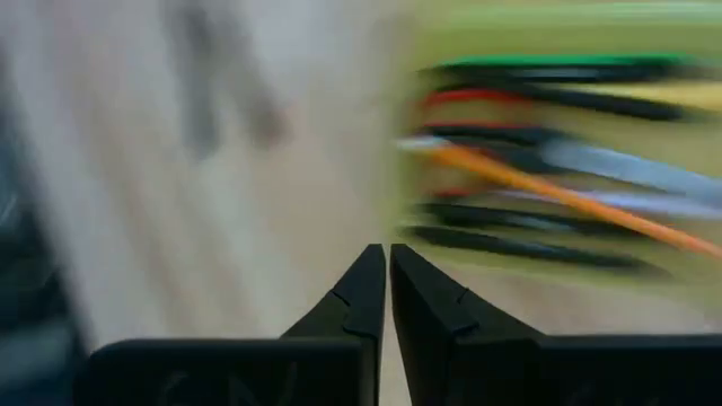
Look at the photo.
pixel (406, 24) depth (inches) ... 10.0
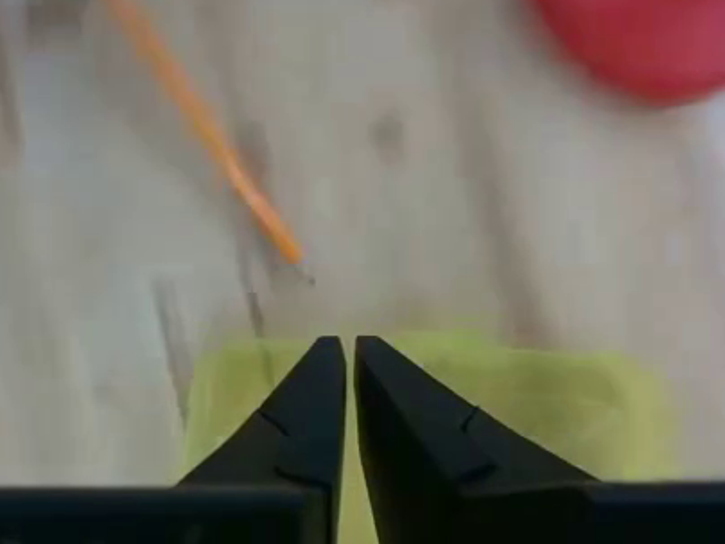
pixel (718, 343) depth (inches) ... 11.9
